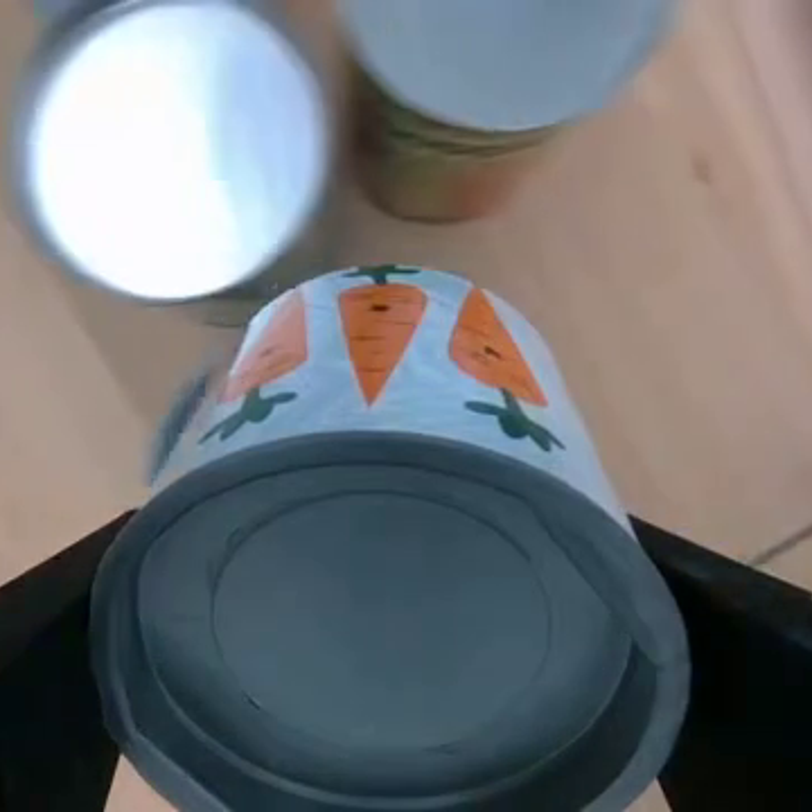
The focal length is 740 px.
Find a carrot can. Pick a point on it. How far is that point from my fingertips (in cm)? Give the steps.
Where the fingertips would meet: at (379, 536), depth: about 10.9 cm
Carrot can: at (386, 592), depth: about 8.0 cm
Forward = object depth - fingertip depth = 8.0 - 10.9 = -2.9 cm
Right of the fingertips: about -0.2 cm
Down from the fingertips: about 0.1 cm
Total distance = sqrt(forward^2 + right^2 + down^2) = sqrt((-2.9)^2 + (-0.2)^2 + 0.1^2) = 2.9 cm
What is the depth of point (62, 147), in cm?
15.4
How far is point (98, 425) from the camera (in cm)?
30.4
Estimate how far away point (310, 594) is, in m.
0.081
